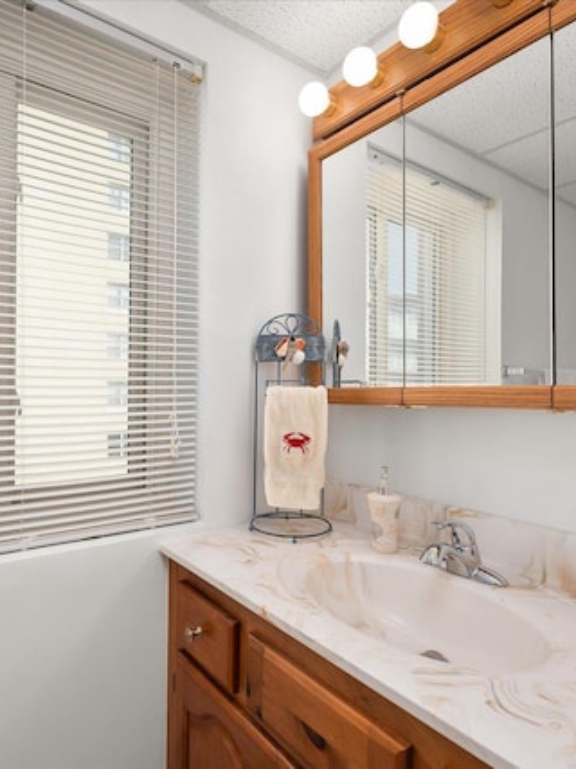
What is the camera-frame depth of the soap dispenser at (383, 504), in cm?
116.4
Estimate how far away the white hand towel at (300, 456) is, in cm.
125.0
